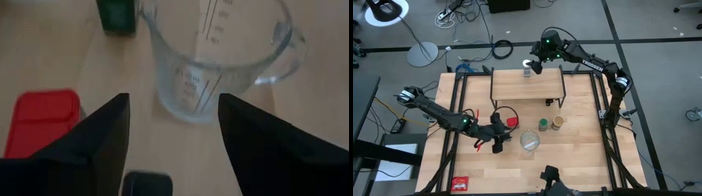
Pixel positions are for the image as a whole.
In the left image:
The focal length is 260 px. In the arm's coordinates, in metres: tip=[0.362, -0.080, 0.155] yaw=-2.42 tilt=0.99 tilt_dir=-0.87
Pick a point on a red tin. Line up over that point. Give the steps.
Red tin: pixel (43, 121)
Spot straight below the gripper: (157, 184)
Gap right in the image ≈ -0.084 m
Gap up in the image ≈ 0.023 m
Image right, in the arm's axes = (cos(yaw), sin(yaw)) = (cos(-2.42), sin(-2.42)) = (-0.751, -0.661)
Image up, in the arm's axes = (-sin(yaw), cos(yaw)) = (0.661, -0.751)
Move = gap right * image right + gap up * image up = -0.084 * (-0.751, -0.661) + 0.023 * (0.661, -0.751) = (0.078, 0.038) m
Goal = tip + move = (0.362, -0.080) + (0.078, 0.038) = (0.440, -0.042) m
Distance to move = sqrt(0.078^2 + 0.038^2) = 0.087 m
Already lined up (within 0.02 m)? 0.087 >= 0.02, so no
